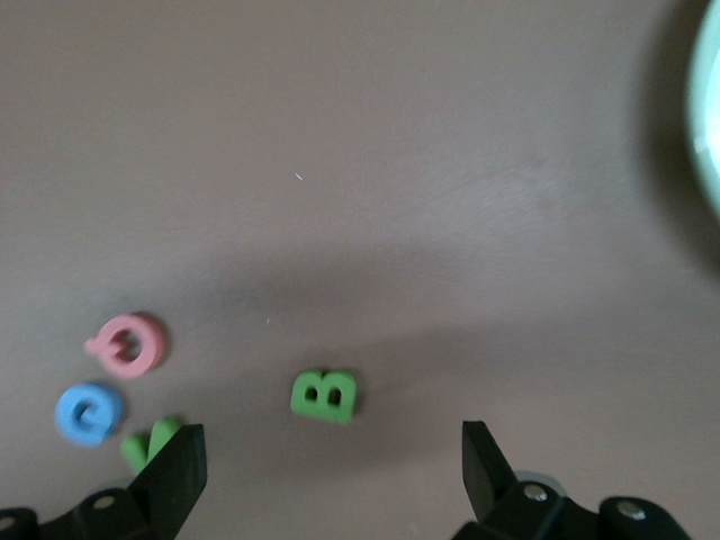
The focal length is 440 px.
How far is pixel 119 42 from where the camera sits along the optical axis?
22.5cm

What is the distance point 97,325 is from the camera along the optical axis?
0.235 meters

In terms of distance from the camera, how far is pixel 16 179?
0.234 metres

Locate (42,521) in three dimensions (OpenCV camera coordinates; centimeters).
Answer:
(-18.0, 14.0, 24.3)

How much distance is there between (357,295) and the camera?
0.221 metres

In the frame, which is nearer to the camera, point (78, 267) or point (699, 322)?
point (699, 322)

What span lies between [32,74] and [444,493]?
0.309m

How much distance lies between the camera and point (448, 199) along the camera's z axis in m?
0.215

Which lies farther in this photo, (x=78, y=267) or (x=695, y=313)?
(x=78, y=267)

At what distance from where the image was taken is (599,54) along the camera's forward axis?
20.5 centimetres

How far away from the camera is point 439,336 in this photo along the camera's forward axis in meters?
0.219

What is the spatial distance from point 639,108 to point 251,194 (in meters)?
0.193

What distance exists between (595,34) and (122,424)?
12.37 inches

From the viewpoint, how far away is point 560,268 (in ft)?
0.694

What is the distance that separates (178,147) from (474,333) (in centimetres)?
17.9

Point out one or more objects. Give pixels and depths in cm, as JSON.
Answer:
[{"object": "blue round letter", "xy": [88, 413], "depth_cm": 23.0}]

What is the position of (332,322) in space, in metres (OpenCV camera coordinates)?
(-0.016, 0.026, 0.223)
